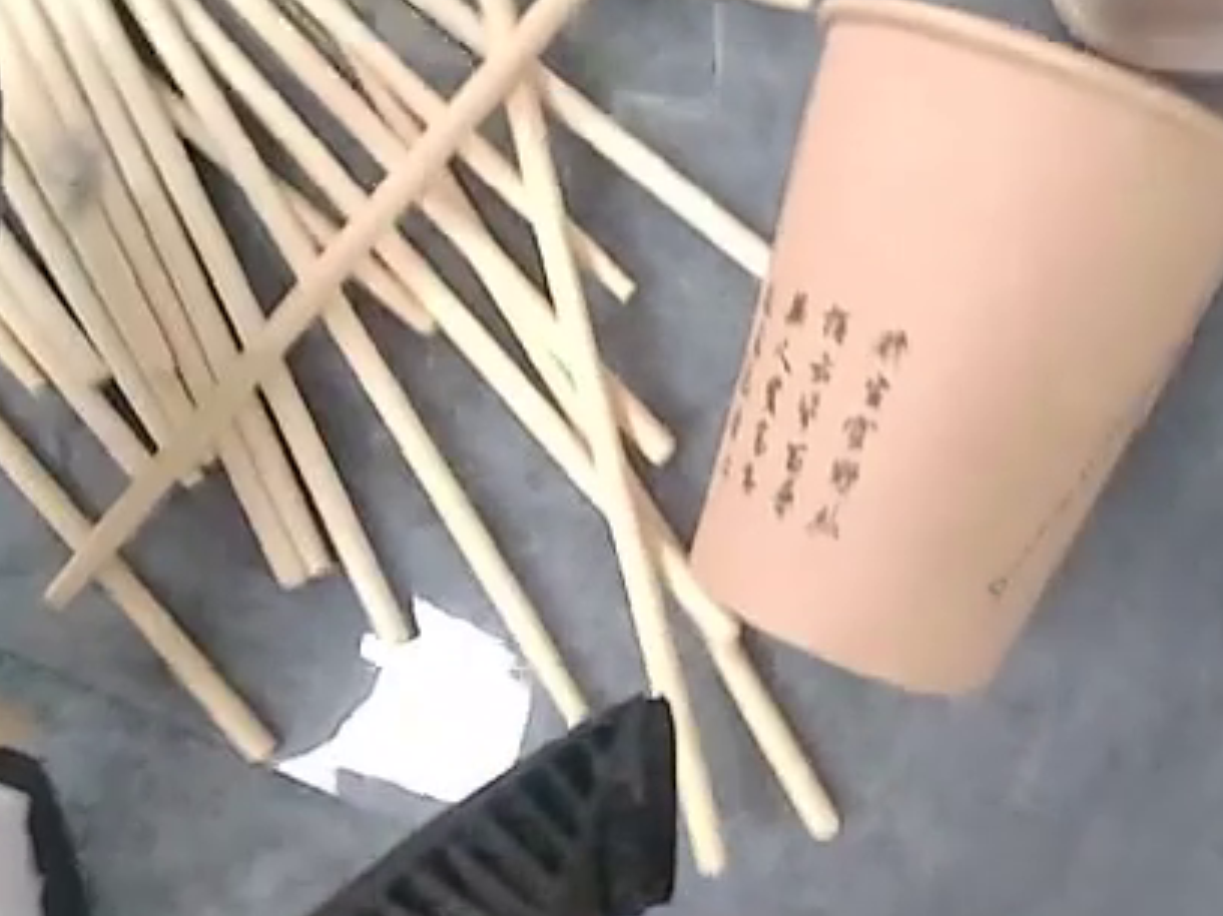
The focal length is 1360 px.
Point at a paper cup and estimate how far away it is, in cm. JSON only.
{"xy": [1017, 223], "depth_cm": 17.6}
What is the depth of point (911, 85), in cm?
17.9
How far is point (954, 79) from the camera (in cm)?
17.5
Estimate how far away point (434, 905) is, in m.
0.10
